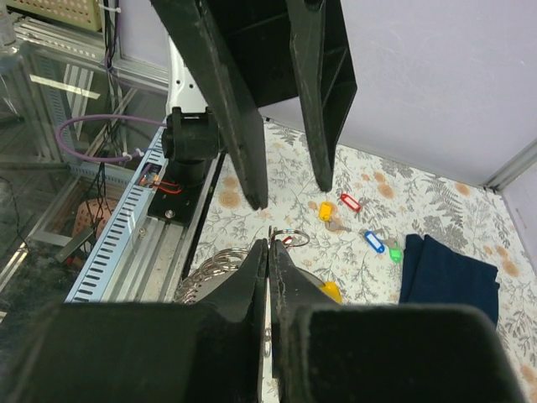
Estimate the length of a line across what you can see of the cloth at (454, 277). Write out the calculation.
True size ≈ 17.7 cm
Opposite edges: (403, 266), (498, 288)
Apparent size = √((498 - 403)² + (288 - 266)²) = 98 px
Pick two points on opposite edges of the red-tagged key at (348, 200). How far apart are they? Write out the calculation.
True size ≈ 4.9 cm
Opposite edges: (341, 194), (360, 210)
Apparent size = √((360 - 341)² + (210 - 194)²) = 25 px
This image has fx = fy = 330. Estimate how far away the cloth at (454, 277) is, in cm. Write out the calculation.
Depth = focal length · true size / apparent size = 330 · 17.7 / 98 = 59.6 cm
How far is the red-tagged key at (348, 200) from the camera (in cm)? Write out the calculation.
Depth = focal length · true size / apparent size = 330 · 4.9 / 25 = 64.7 cm
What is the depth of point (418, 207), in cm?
72.3
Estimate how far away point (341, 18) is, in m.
0.159
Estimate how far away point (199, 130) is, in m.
0.471
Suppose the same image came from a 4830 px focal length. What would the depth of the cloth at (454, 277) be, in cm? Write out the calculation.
Depth = focal length · true size / apparent size = 4830 · 17.7 / 98 = 872.4 cm
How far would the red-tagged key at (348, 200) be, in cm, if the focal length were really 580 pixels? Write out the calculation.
Depth = focal length · true size / apparent size = 580 · 4.9 / 25 = 113.7 cm
